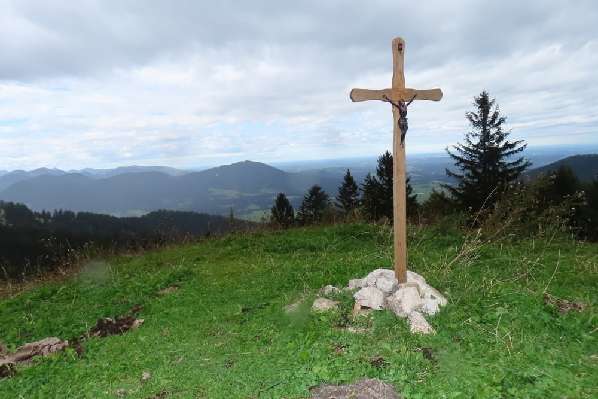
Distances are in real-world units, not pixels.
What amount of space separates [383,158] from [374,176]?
1826 millimetres

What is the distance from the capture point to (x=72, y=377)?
3.18 metres

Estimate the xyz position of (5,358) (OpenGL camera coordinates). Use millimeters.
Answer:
(-3188, -1722, -3664)

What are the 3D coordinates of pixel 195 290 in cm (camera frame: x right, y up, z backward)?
(-166, -145, -538)

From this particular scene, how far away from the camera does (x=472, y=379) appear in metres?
2.59

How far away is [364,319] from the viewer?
362 cm

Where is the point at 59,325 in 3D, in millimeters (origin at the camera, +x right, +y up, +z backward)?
(-3141, -1655, -4422)

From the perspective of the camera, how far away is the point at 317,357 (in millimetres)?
3025

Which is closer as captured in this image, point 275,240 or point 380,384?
point 380,384

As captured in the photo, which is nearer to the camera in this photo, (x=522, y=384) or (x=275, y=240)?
(x=522, y=384)

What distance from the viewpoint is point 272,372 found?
291 centimetres

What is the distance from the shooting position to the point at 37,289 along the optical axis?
19.5ft

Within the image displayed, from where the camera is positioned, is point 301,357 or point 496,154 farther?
point 496,154

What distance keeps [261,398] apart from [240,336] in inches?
42.9

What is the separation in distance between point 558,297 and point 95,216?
192ft

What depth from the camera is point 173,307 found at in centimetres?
478

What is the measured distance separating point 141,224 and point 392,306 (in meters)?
40.4

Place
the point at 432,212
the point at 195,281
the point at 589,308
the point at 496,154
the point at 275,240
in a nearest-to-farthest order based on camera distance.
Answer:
the point at 589,308 → the point at 195,281 → the point at 275,240 → the point at 432,212 → the point at 496,154

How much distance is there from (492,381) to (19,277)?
10.0 m

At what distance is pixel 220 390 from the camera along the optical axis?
109 inches

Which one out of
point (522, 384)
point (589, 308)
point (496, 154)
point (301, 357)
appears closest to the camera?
point (522, 384)

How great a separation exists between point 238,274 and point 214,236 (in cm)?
447

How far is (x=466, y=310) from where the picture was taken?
12.2 ft
